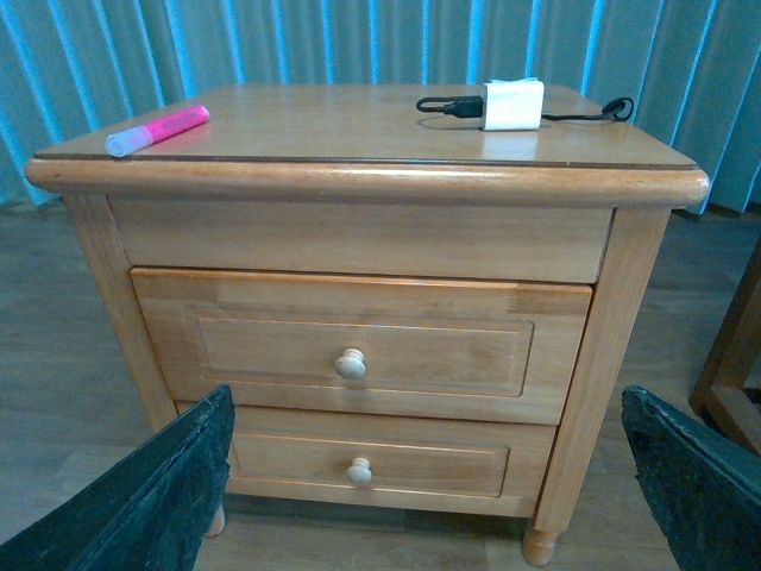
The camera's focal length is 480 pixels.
If a wiper moved rightward across the whole photo, which would it pass later, the white charger block at 514,105 or the round pale knob at 351,364? Format: JSON
Answer: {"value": "the white charger block"}
Compared with the spot now at the image centre, does the white charger block at 514,105 slip out of the picture later or earlier when the camera turns left? Format: JSON
Answer: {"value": "earlier"}
